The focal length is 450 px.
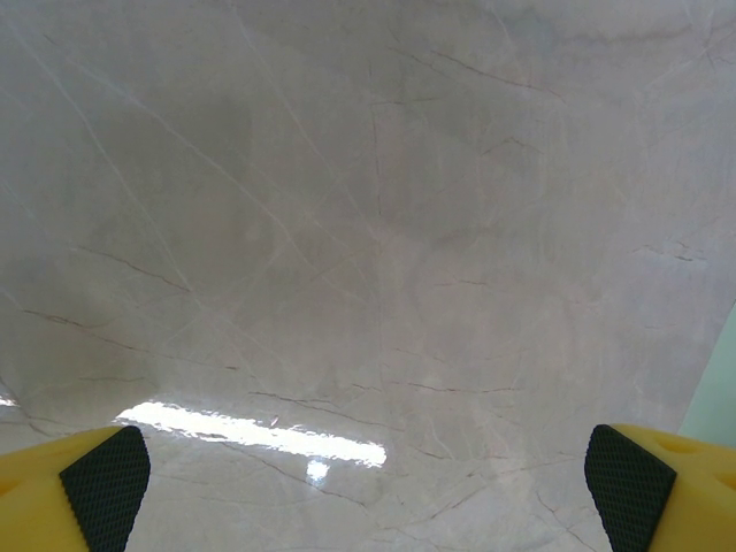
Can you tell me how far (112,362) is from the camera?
0.10 meters

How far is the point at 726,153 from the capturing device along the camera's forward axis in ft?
0.52

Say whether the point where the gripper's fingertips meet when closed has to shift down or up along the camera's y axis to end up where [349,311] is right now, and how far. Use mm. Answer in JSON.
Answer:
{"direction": "up", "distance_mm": 26}

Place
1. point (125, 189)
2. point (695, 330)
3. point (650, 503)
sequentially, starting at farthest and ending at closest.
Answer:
1. point (695, 330)
2. point (125, 189)
3. point (650, 503)

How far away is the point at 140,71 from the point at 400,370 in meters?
0.10

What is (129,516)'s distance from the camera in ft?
0.29

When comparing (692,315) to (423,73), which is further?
(692,315)

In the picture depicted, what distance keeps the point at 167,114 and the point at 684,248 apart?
6.91 inches

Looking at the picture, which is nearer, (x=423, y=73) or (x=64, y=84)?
(x=64, y=84)

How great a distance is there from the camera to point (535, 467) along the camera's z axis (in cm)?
16.5

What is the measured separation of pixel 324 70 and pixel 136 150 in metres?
0.04

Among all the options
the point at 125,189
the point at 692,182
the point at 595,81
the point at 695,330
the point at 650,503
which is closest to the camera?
the point at 650,503

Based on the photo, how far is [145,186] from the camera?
97mm

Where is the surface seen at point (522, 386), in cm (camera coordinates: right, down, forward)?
(5.5, 3.7, 15.2)

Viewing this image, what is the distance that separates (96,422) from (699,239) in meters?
0.20

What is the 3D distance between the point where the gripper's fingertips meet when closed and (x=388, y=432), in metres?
0.05

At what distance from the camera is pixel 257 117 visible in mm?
101

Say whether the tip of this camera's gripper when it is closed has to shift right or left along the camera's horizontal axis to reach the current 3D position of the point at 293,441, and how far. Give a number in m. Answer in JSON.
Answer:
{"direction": "left", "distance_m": 0.020}

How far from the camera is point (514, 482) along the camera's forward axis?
0.16 metres

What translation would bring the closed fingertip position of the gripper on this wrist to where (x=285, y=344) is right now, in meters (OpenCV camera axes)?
(-0.020, -0.018, 0.025)

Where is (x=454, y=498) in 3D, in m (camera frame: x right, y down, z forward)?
(0.032, 0.076, 0.154)

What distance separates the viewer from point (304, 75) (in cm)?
10.2

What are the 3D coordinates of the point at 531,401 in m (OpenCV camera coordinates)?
(0.059, 0.043, 0.156)

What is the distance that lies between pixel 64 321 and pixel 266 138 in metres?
0.06

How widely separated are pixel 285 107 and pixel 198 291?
4.7cm

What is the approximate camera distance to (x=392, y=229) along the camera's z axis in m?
0.12
